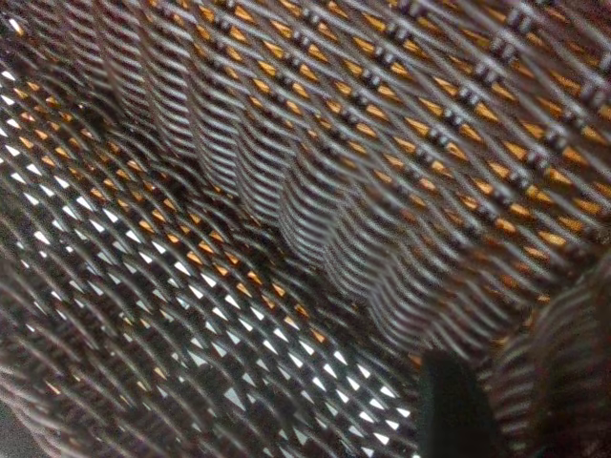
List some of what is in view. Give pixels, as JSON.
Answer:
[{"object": "black basket", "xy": [285, 239]}]

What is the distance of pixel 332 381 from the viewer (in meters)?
0.18
